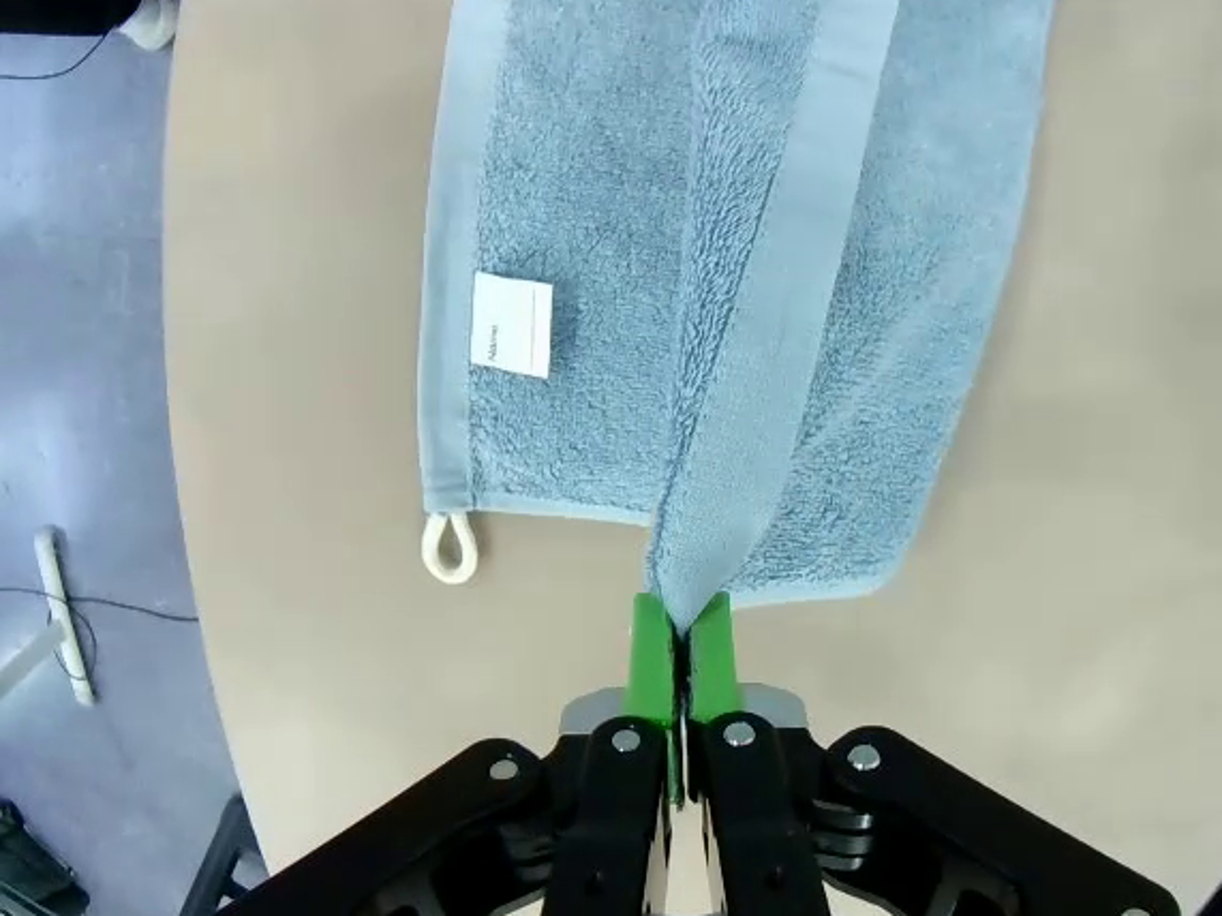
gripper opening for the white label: 1.1 in
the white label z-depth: 10.1 in
